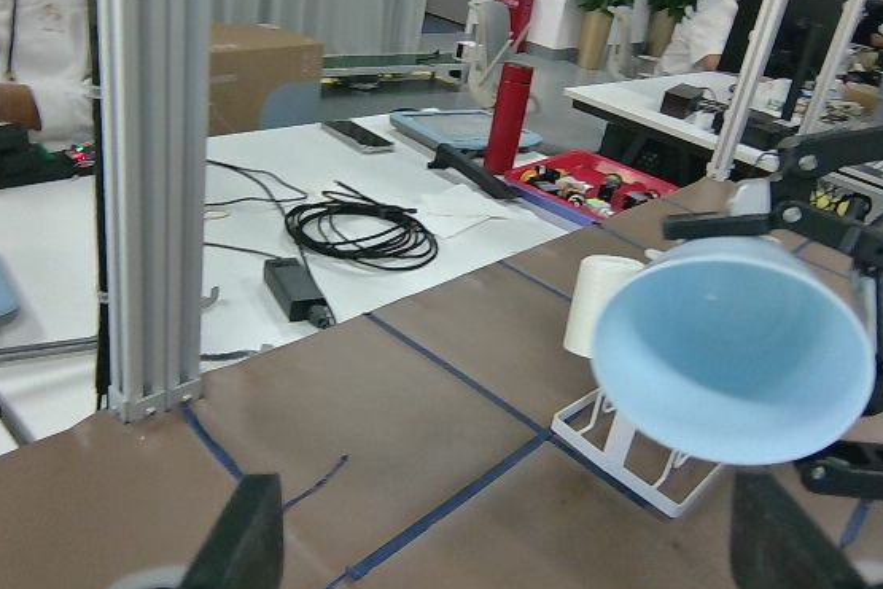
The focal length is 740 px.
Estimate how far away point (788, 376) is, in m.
0.265
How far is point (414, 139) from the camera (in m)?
1.573
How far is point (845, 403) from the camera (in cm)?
24.1
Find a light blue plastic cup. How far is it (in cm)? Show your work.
Pixel: (731, 355)
Edge pixels: (659, 442), (811, 272)
Apparent span = √((811 - 659)² + (442 - 272)²) = 228 px
True span ≈ 8.0 cm
Distance = focal length × true span / apparent span = 740 × 8.0 / 228 = 26.0 cm
